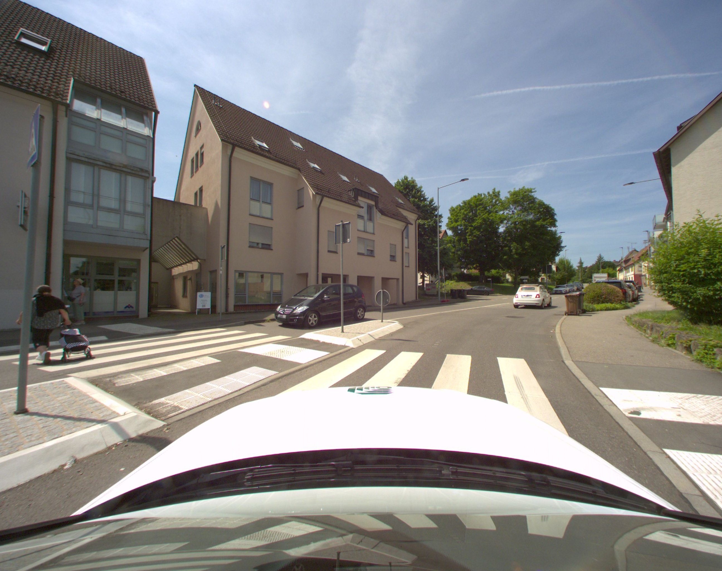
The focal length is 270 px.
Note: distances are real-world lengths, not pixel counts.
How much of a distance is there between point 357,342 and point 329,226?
469 inches

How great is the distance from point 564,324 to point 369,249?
43.7 ft

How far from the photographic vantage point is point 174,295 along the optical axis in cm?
2150

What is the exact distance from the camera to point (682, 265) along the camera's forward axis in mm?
6550

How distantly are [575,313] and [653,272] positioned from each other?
4.43 metres

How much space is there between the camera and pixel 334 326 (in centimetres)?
996

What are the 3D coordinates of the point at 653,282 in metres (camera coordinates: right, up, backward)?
(8.04, 0.03, -7.55)

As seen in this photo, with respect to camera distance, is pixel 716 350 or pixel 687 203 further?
pixel 687 203

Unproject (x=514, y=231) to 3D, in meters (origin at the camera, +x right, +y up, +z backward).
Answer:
(23.50, 8.10, -42.73)

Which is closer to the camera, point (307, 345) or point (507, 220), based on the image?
point (307, 345)

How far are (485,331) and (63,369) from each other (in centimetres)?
988

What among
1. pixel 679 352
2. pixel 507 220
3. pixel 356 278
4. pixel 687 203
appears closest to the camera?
pixel 679 352

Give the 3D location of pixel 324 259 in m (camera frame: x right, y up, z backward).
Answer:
(-2.63, 1.54, -17.04)

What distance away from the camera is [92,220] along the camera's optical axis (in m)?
9.99

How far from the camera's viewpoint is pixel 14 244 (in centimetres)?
851

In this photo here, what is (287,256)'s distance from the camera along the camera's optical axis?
56.3ft

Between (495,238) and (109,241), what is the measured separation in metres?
45.8

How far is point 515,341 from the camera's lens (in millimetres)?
7075

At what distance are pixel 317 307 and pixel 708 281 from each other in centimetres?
1041

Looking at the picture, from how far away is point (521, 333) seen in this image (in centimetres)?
827

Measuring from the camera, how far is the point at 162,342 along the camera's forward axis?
709 cm

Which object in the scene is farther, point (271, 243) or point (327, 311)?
point (271, 243)

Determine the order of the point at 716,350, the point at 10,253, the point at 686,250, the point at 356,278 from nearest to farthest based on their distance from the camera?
the point at 716,350, the point at 686,250, the point at 10,253, the point at 356,278
